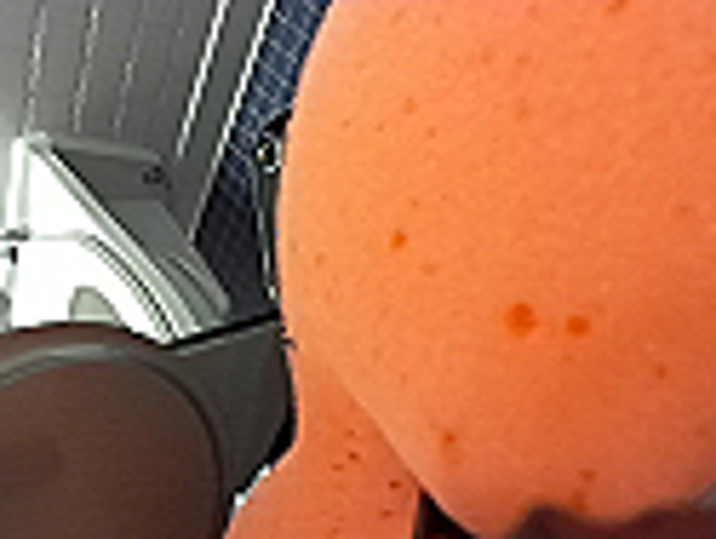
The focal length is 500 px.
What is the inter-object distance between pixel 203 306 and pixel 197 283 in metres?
0.075

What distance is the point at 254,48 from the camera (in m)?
1.080

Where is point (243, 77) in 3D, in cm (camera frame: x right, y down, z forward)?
(-24.7, -41.7, 110.6)

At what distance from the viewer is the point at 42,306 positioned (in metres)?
0.965

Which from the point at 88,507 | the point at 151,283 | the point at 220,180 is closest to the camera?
the point at 88,507

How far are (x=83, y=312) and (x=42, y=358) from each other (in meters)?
0.831

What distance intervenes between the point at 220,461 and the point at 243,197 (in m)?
1.033

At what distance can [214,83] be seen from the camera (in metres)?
1.079

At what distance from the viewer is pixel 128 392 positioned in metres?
0.189

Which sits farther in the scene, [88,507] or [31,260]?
[31,260]

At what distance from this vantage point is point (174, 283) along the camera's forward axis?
0.808 m

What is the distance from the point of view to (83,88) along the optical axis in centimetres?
94.1

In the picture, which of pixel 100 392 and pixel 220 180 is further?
pixel 220 180

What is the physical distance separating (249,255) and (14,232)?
459mm

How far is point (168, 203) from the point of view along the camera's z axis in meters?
1.152

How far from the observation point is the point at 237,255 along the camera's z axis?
124.6 cm

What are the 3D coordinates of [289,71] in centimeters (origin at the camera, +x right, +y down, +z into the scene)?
(-14.2, -41.4, 106.1)
